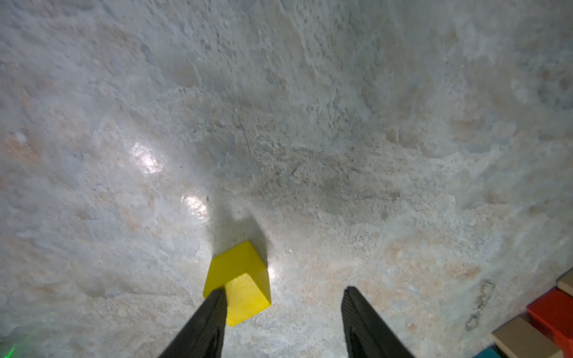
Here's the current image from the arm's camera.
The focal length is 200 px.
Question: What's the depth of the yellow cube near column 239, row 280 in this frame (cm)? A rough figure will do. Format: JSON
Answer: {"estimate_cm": 9}

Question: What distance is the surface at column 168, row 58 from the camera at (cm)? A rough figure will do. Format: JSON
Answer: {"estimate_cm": 8}

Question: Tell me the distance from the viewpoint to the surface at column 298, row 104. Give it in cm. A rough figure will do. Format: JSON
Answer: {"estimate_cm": 9}

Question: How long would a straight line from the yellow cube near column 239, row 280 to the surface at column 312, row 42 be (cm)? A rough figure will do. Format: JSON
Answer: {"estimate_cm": 10}

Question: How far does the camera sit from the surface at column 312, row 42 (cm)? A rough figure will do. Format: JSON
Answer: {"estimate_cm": 9}

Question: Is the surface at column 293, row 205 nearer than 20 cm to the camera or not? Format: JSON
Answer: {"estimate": true}

